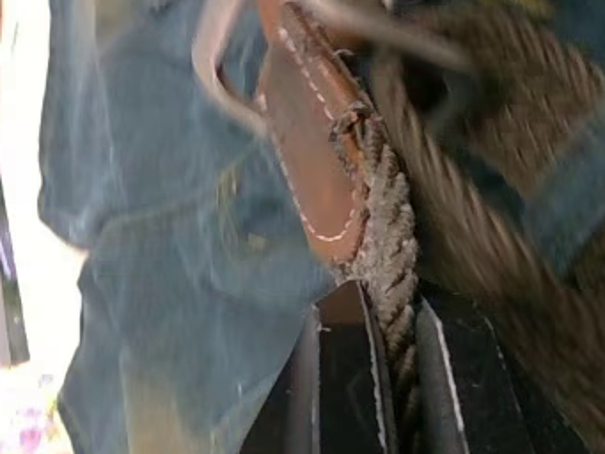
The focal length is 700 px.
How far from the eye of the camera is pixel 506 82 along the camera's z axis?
10.9cm

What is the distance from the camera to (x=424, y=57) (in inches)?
4.03

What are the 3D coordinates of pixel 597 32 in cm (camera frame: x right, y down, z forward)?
(4.7, -3.1, 11.1)

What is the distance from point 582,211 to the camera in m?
0.104

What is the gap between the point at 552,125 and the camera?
0.107m

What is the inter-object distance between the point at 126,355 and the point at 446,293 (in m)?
0.276

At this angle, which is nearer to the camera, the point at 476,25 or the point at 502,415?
the point at 502,415

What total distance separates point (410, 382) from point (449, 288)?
21mm

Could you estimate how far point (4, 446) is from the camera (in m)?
0.420

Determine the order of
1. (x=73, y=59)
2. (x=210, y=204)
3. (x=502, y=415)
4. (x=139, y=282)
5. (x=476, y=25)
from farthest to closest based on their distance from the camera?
(x=73, y=59), (x=139, y=282), (x=210, y=204), (x=476, y=25), (x=502, y=415)

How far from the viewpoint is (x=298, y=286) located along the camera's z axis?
21.2cm

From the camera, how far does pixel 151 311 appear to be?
304 millimetres

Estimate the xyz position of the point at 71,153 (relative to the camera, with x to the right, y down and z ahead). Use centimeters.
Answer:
(-13.2, -4.2, 40.6)

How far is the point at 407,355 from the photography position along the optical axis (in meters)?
0.077

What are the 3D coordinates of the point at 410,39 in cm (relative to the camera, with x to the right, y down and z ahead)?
(1.6, -2.7, 10.1)

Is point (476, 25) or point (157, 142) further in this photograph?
point (157, 142)

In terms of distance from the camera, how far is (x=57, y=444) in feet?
1.432

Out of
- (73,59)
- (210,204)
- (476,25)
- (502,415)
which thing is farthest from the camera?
(73,59)

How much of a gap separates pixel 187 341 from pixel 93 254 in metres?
0.096

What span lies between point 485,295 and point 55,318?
434 millimetres

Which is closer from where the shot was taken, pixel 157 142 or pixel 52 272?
pixel 157 142

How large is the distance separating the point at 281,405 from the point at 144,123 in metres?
0.246

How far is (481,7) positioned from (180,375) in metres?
0.214
